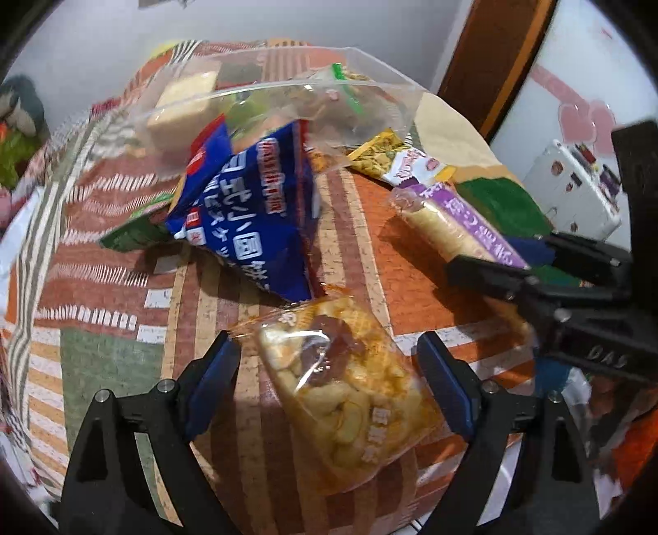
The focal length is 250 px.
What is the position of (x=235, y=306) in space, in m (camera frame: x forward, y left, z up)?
(0.128, 0.051, -0.022)

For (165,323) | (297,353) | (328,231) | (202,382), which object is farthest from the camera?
(328,231)

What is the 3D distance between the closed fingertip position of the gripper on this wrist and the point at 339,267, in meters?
0.04

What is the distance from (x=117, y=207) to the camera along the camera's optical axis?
0.535 feet

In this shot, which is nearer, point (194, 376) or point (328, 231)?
point (194, 376)

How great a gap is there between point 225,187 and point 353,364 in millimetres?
87

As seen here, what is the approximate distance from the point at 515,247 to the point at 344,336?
4.99 inches

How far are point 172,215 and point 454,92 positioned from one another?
2.38 m

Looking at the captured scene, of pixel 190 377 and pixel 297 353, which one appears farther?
pixel 297 353

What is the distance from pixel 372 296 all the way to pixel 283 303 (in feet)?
0.16

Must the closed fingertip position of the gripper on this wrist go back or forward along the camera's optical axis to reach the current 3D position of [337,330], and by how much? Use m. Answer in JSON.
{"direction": "back", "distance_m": 0.030}

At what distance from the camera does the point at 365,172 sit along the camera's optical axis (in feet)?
0.65

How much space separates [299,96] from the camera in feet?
0.56

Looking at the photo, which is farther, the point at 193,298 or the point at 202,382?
the point at 193,298

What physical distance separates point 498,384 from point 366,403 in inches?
1.93

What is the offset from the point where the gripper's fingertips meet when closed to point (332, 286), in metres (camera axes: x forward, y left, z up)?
(0.008, -0.002, 0.024)

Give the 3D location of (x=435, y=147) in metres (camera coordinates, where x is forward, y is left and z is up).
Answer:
(0.265, -0.129, 0.145)

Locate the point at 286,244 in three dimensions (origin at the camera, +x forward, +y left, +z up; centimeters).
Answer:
(10.9, 1.9, 0.9)

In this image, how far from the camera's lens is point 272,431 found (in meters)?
0.09

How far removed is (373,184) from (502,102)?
4.225 feet

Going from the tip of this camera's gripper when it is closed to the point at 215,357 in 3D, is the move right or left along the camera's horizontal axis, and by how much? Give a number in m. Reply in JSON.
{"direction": "left", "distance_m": 0.044}

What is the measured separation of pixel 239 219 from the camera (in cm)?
10.2

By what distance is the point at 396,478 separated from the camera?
0.09 m

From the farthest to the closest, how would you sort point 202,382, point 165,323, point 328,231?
1. point 328,231
2. point 165,323
3. point 202,382

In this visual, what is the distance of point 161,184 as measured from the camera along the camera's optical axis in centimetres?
17.9

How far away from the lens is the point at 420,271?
0.503 feet

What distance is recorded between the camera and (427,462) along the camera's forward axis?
3.59 inches
